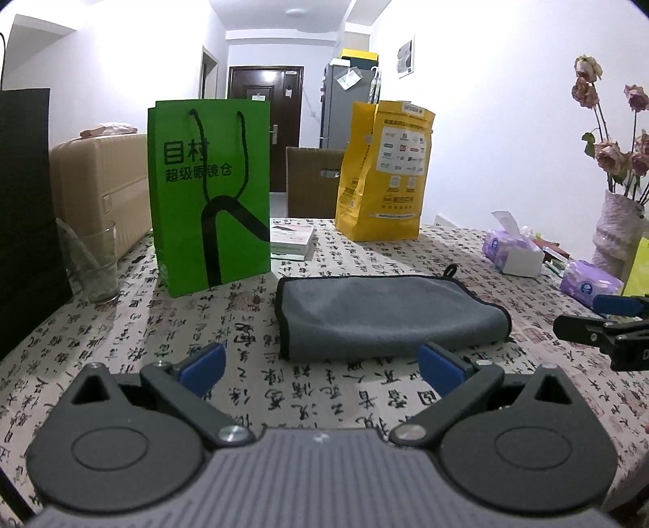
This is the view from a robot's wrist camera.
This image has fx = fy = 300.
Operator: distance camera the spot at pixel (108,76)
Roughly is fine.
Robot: 176 cm
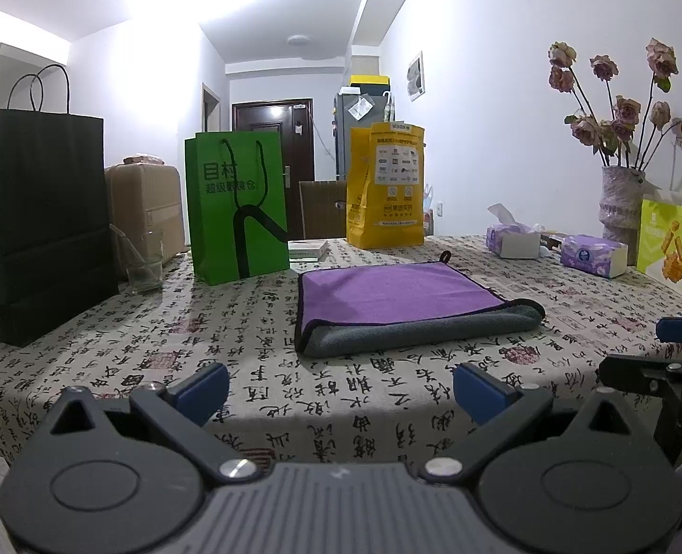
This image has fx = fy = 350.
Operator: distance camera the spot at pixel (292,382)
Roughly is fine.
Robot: 30 cm
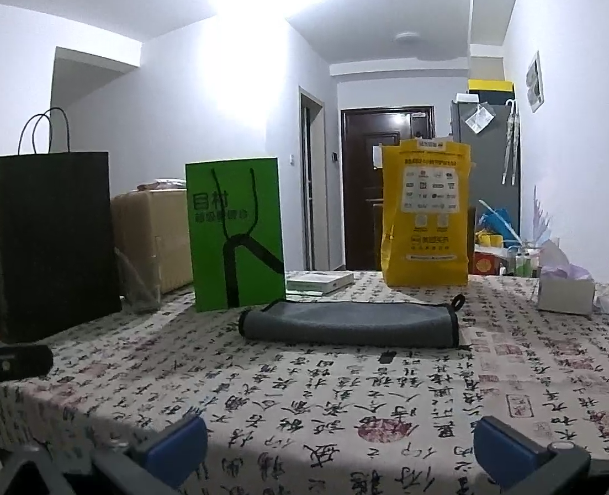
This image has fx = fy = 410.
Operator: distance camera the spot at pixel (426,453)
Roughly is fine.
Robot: 26 cm
